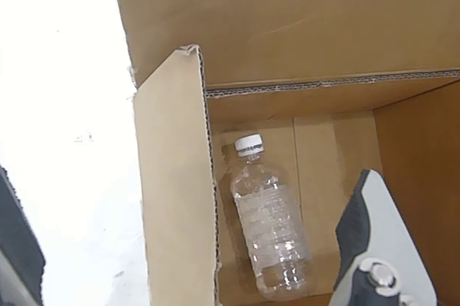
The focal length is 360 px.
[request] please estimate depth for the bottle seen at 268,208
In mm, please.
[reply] 398 millimeters
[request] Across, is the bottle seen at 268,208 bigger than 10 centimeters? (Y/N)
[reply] N
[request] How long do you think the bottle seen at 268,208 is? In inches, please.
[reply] 7.8 inches
